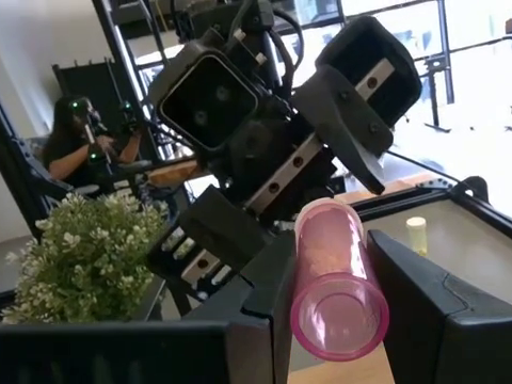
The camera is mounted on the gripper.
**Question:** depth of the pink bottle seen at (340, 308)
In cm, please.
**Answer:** I'd say 7.7 cm.

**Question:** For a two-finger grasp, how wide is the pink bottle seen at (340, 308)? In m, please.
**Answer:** Maybe 0.018 m.

